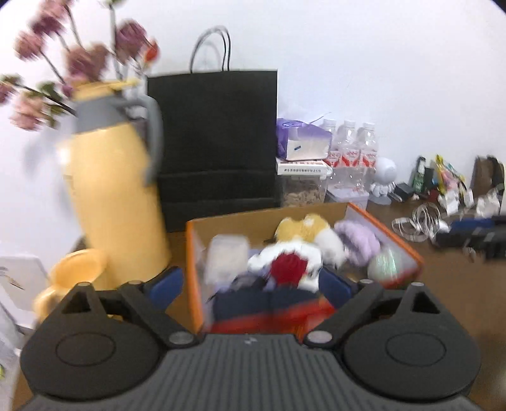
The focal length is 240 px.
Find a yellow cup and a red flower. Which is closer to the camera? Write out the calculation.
Yellow cup: at (75, 268), depth ≈ 27.5 cm
Red flower: at (289, 267), depth ≈ 33.7 cm
Comparison: 27.5 < 33.7
Closer to the camera: yellow cup
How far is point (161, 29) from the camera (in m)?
0.37
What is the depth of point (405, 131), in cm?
59.5
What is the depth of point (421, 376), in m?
0.04
